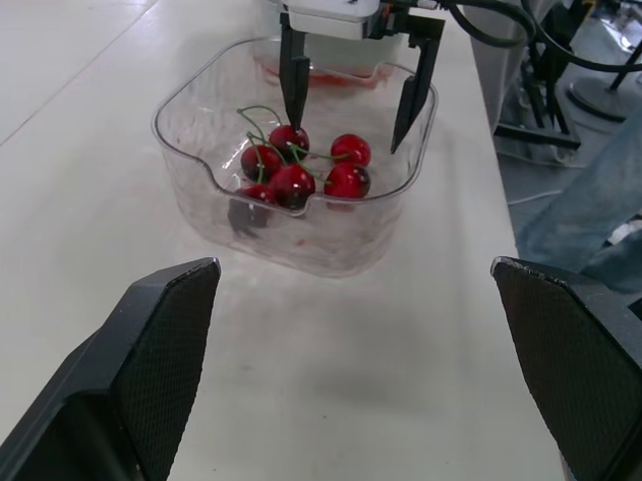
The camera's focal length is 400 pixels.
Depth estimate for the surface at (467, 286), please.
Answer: The camera is 25.1 cm from the surface at (467, 286).
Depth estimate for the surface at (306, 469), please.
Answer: The camera is 17.3 cm from the surface at (306, 469).
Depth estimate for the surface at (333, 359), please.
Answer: The camera is 21.0 cm from the surface at (333, 359).
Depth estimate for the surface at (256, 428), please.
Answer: The camera is 18.3 cm from the surface at (256, 428).
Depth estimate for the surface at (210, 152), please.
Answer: The camera is 29.7 cm from the surface at (210, 152).
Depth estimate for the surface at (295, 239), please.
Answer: The camera is 25.7 cm from the surface at (295, 239).
